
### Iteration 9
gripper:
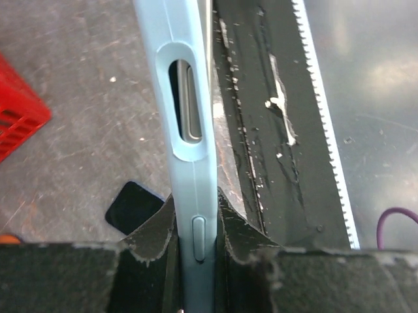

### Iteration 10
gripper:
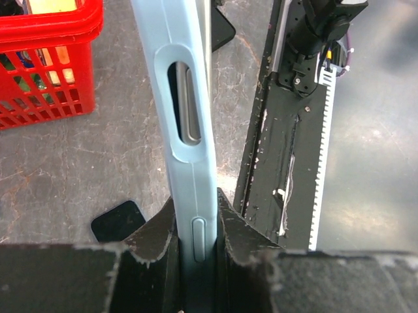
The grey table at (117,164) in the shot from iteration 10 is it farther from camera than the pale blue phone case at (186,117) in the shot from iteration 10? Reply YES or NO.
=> YES
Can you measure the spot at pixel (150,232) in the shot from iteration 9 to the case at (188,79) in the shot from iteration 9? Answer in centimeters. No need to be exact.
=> 5

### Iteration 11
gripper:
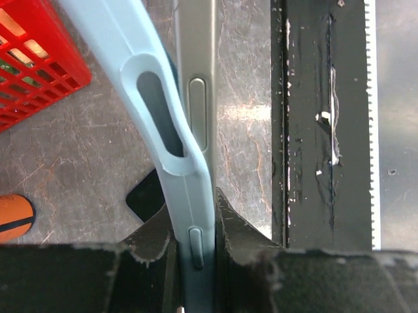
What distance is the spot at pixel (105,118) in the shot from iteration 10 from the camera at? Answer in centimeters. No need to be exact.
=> 43
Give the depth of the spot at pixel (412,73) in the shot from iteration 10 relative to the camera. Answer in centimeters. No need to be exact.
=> 60
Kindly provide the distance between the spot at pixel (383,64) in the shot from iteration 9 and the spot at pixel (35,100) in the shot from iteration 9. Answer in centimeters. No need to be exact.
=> 49
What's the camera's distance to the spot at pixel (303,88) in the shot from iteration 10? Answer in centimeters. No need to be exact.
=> 51
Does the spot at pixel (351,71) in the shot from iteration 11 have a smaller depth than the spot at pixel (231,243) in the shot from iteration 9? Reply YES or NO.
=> NO
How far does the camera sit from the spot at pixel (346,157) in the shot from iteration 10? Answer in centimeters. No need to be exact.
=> 51
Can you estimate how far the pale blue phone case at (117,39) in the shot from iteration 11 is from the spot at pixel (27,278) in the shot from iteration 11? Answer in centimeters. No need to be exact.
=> 4
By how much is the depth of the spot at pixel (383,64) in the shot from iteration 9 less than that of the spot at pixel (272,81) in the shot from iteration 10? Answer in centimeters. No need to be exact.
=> 9
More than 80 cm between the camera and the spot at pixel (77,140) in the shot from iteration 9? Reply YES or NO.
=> NO
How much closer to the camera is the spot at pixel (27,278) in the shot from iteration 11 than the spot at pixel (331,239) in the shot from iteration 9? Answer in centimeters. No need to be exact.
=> 37
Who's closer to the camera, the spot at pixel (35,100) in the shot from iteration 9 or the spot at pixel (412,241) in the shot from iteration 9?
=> spot at pixel (35,100) in the shot from iteration 9
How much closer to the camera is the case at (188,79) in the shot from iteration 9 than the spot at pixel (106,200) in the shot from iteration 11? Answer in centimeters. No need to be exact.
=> 31
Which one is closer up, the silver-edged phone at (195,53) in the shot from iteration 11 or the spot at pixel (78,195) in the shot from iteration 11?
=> silver-edged phone at (195,53) in the shot from iteration 11
